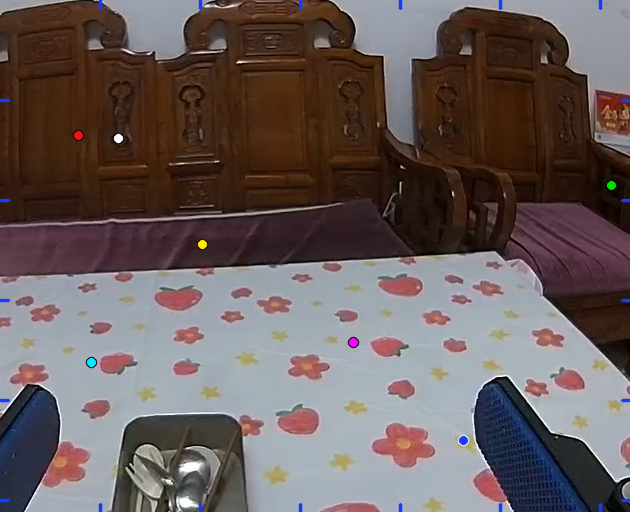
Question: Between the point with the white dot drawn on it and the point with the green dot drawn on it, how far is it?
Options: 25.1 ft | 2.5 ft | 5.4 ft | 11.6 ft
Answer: 5.4 ft

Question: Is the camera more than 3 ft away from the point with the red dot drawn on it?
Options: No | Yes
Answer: Yes

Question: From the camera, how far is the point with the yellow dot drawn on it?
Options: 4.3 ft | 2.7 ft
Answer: 4.3 ft

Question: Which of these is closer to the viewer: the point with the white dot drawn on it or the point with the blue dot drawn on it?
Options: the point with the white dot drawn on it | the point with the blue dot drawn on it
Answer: the point with the blue dot drawn on it

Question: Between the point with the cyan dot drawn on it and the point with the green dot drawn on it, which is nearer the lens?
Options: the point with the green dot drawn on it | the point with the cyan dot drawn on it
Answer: the point with the cyan dot drawn on it

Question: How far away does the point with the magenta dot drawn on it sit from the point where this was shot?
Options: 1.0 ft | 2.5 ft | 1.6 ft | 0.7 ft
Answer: 2.5 ft

